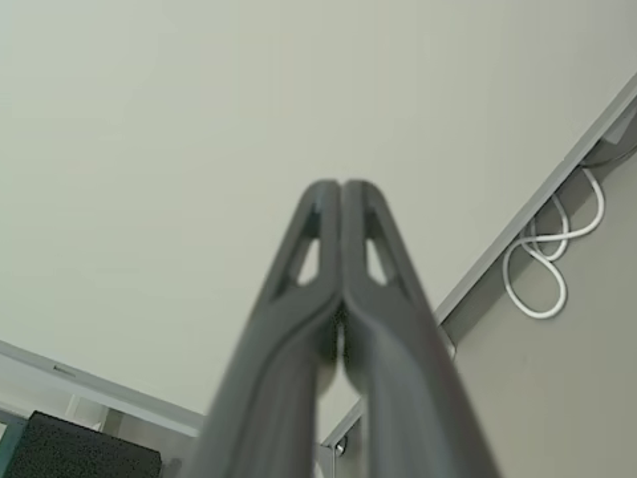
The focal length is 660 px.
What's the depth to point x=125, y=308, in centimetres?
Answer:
It's 92.7 cm away.
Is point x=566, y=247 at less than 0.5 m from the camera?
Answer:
Nope.
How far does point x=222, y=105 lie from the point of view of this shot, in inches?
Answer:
It's about 29.5 in away.
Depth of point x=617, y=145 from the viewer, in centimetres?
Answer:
82.2 cm.
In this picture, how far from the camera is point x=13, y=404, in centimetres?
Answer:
Its depth is about 248.4 cm.
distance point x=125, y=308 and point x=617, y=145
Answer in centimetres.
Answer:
About 69.8 cm, straight-line.
